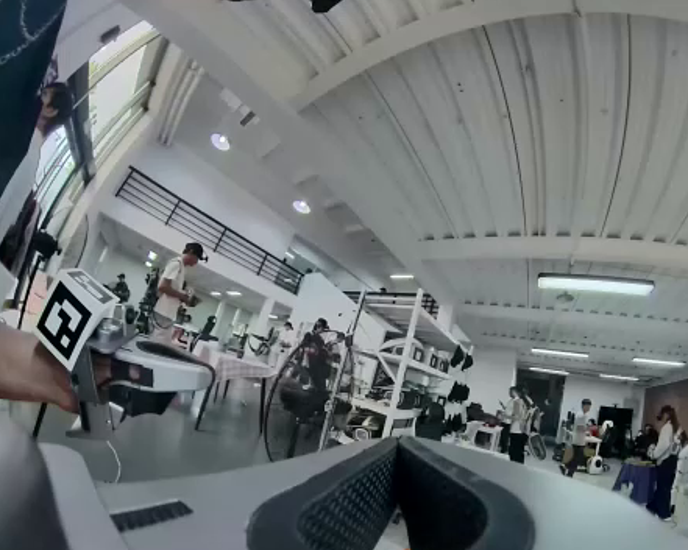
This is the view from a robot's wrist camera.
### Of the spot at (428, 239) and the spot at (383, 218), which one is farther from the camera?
The spot at (428, 239).

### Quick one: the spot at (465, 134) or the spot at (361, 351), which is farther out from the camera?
The spot at (361, 351).

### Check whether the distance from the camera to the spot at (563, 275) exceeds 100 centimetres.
Yes.

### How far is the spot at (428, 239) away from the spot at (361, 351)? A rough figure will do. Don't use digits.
One hundred sixty-two centimetres.

